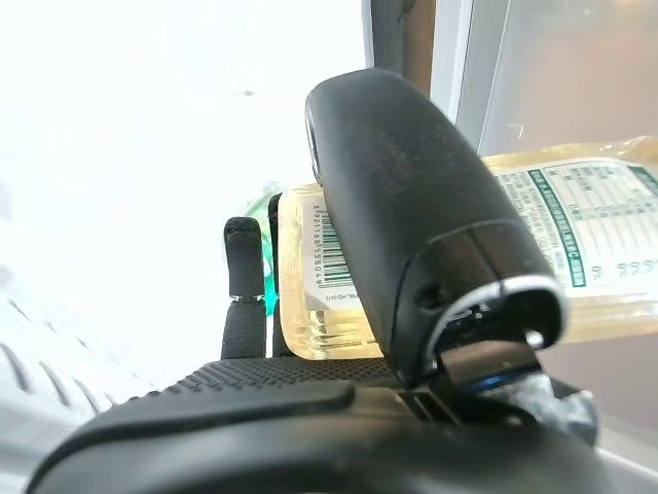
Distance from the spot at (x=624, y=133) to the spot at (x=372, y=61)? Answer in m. 0.218 m
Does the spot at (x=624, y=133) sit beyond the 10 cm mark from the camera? yes
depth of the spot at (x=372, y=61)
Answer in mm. 318 mm
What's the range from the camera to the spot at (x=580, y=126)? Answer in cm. 22.3 cm
